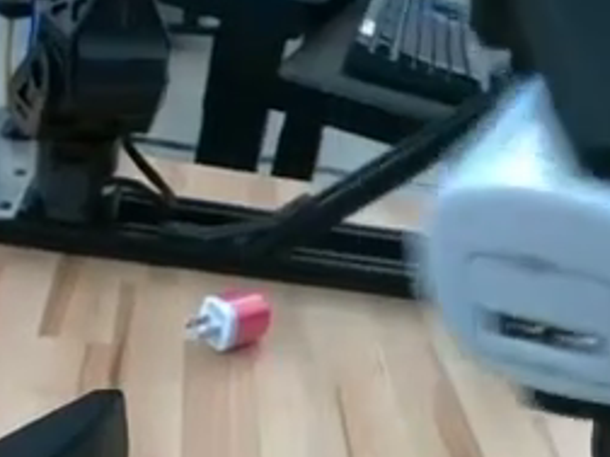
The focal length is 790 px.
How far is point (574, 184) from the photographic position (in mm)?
76

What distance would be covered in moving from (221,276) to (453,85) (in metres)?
0.368

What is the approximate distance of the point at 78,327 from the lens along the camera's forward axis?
0.472 meters

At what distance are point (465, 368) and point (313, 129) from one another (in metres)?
0.397

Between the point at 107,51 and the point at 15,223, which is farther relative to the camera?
the point at 15,223

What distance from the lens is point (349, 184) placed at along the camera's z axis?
55.0 cm

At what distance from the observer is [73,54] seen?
467 mm

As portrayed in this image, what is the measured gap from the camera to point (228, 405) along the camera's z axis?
441 mm

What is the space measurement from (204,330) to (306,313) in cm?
8.4

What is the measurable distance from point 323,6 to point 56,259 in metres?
0.435

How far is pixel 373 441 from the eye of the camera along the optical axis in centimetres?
44.2

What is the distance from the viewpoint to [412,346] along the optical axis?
53.7cm

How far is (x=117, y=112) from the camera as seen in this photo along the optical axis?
0.504 metres

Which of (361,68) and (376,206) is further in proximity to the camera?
(361,68)

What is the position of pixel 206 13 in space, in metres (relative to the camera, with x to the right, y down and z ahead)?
(-0.102, -0.221, 0.822)

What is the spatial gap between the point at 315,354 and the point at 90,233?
177mm

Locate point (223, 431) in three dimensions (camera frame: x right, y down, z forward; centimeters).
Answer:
(-4.5, 11.1, 42.2)

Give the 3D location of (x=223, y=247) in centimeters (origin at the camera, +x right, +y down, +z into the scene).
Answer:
(-5.8, 1.4, 55.7)

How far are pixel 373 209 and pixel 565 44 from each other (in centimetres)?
60.4

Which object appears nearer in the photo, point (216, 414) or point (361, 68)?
point (216, 414)

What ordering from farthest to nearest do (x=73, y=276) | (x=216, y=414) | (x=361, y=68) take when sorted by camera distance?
(x=361, y=68), (x=73, y=276), (x=216, y=414)

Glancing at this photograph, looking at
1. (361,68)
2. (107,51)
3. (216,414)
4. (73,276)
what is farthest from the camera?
(361,68)

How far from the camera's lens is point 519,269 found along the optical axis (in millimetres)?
82
